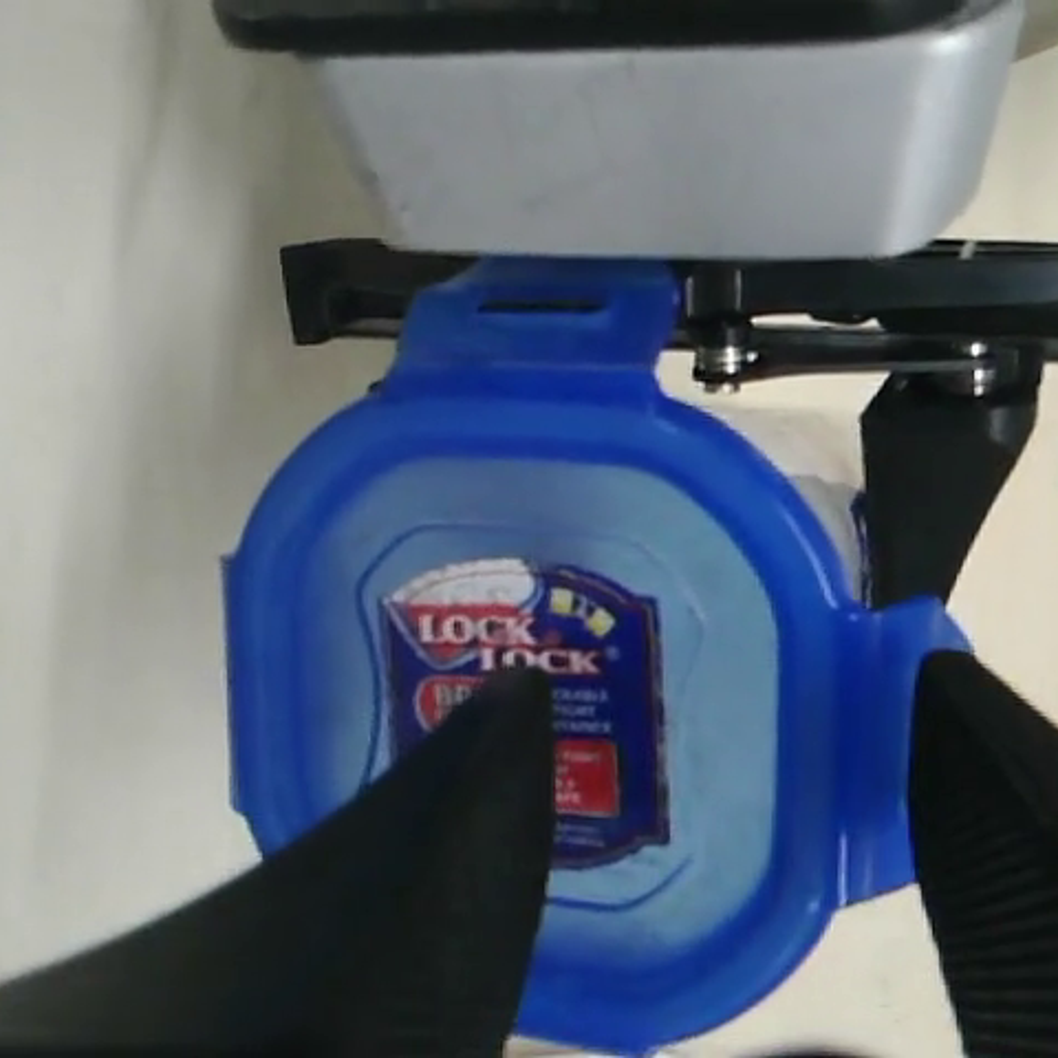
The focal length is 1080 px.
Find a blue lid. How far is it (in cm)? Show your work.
Location: (514, 501)
Endpoints: (344, 411), (793, 966)
Size in pixels = √((793 - 344)² + (966 - 411)²) = 714 px
Physical size ≈ 8.1 cm
Depth = focal length × physical size / size in pixels = 1080 × 8.1 / 714 = 12.3 cm
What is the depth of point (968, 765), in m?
0.10
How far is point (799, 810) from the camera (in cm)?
12.0
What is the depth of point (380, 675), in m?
0.13
